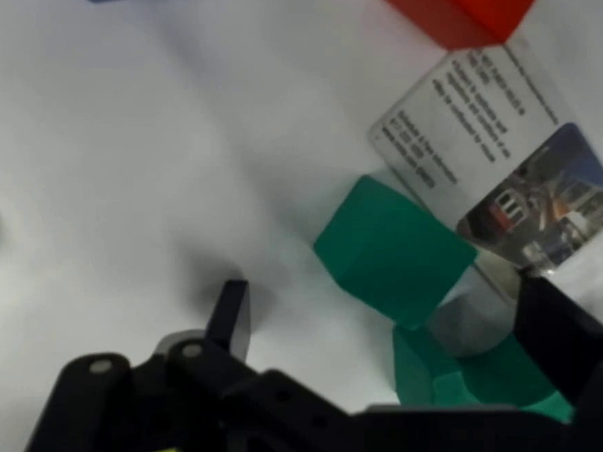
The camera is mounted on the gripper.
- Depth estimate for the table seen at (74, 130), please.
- 13.2cm
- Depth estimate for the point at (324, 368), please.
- 17.0cm
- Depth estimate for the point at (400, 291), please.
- 13.0cm
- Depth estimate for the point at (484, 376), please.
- 16.6cm
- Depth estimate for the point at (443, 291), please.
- 13.3cm
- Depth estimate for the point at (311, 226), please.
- 15.3cm
